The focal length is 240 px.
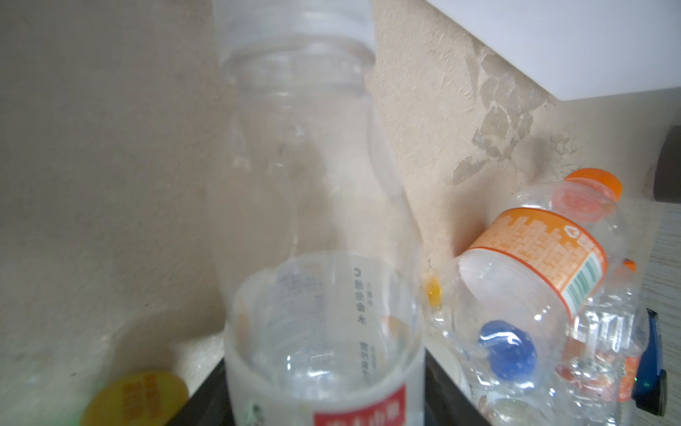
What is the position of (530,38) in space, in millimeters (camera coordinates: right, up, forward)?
(108, 83, 126)

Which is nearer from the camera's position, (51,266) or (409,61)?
(51,266)

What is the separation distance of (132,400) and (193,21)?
0.397ft

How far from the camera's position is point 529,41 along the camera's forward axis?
0.421 feet

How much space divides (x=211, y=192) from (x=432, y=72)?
127mm

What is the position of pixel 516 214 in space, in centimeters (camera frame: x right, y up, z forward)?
(11.8, -0.5, 14.8)

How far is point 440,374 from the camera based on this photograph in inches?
2.77

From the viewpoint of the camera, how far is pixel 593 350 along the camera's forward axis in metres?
0.168

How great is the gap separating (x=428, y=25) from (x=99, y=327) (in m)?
0.190

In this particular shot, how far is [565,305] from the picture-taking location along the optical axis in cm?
11.6

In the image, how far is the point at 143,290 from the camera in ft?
0.290

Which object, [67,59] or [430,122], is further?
[430,122]

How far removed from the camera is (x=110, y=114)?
0.250 ft

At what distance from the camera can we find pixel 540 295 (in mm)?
119

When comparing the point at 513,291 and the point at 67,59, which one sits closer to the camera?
the point at 67,59

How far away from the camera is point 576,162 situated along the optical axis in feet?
0.735

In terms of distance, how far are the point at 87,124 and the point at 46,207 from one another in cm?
2.7

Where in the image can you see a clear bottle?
(320,206)
